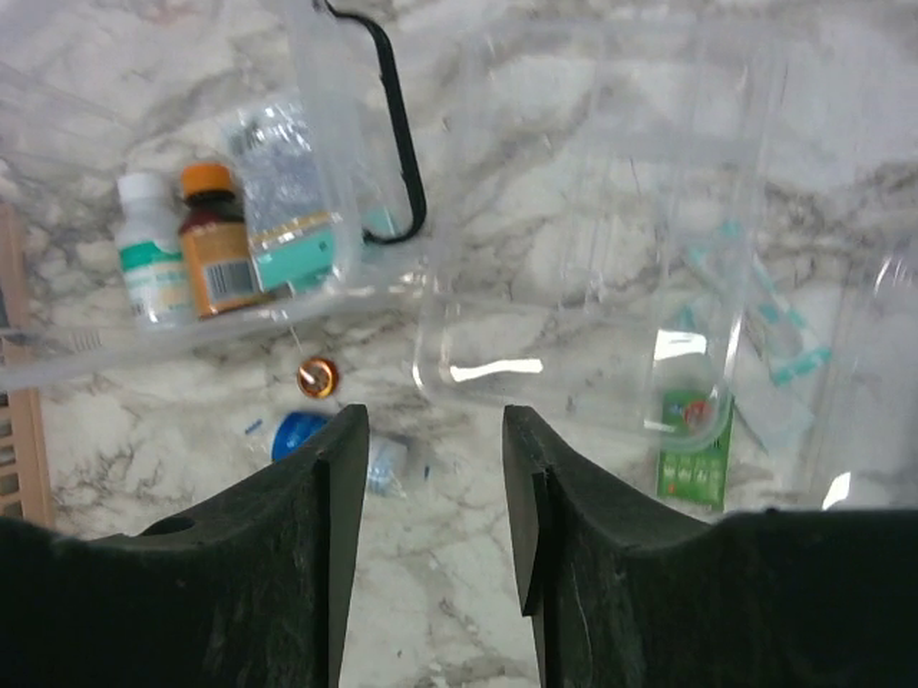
In this image, should the gripper shift left or right to widen the gap between itself and the white-capped bottle at x=148, y=244?

Right

Is the end effector's horizontal position to the right of the brown bottle at x=211, y=232? Return a boolean.

True

